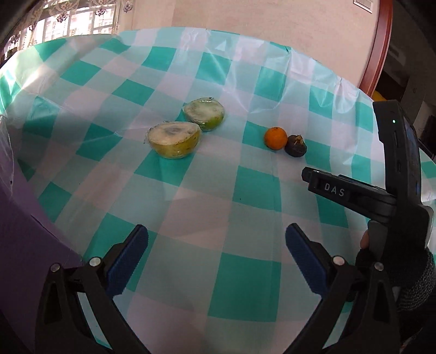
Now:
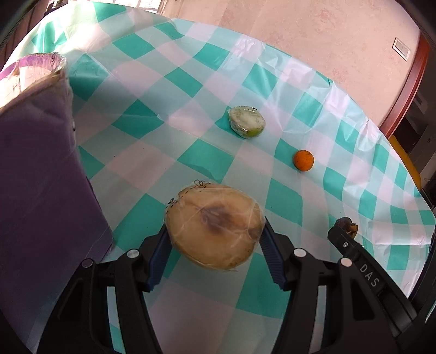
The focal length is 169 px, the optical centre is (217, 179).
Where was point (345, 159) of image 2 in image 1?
[325, 126]
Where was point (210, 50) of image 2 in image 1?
[157, 52]
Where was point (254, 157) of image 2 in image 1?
[218, 148]
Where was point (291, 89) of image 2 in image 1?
[247, 67]
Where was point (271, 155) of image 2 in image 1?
[239, 142]
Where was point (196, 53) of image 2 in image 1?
[145, 59]
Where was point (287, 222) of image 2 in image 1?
[261, 211]
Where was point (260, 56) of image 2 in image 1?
[207, 44]
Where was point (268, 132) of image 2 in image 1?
[232, 117]
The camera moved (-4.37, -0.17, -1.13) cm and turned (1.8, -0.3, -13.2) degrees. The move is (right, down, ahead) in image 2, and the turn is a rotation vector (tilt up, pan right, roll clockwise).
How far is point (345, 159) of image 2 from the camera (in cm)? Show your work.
In image 1: (325, 126)
Lens distortion: too large to triangulate
Depth by eye ≈ 27.7 cm
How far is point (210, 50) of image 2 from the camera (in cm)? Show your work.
In image 1: (157, 52)
Lens distortion: too large to triangulate
Depth by eye ≈ 27.1 cm
